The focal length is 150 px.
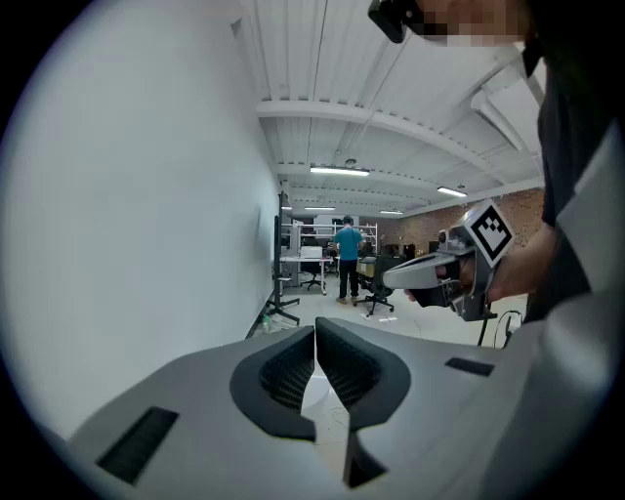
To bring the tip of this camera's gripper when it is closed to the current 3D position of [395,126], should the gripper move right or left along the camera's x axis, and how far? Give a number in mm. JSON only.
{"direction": "right", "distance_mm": 1001}

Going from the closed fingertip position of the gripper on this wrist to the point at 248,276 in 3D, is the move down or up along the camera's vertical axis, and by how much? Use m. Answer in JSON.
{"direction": "down", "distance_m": 0.229}

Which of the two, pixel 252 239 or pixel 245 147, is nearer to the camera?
pixel 245 147

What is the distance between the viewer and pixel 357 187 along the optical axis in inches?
158.33

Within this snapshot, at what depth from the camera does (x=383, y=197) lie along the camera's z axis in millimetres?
4018

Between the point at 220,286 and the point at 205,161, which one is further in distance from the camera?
the point at 220,286

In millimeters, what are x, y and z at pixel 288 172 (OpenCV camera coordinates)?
(-549, -1687, 2934)

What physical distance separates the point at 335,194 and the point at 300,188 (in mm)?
1026

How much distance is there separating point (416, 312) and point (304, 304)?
5.889 ft

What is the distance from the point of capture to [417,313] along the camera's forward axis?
184.3 centimetres

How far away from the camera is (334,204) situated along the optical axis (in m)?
4.38

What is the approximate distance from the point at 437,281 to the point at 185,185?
948 mm

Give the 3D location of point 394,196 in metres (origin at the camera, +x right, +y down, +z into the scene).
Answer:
(2.450, -1.651, 4.055)

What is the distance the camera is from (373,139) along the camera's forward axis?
1982mm

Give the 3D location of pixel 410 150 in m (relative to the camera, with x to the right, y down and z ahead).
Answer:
(1.777, -1.840, 2.123)

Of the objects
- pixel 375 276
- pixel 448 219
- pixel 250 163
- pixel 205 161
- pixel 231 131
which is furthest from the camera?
pixel 448 219

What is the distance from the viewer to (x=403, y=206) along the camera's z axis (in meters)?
4.28

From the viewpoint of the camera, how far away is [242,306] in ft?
4.19

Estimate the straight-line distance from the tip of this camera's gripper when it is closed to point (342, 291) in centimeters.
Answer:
253.3

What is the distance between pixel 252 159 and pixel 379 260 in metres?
1.98

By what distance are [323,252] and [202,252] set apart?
2.49 meters

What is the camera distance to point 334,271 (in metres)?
4.45

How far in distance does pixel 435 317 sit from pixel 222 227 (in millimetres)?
2746

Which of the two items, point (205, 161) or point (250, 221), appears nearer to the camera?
point (205, 161)

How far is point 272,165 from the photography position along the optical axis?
98.80 inches

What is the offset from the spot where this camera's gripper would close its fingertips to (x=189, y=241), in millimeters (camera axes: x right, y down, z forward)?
(-636, -98, 508)

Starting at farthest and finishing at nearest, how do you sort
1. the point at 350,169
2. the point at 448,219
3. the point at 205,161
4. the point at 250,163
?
the point at 448,219, the point at 350,169, the point at 250,163, the point at 205,161
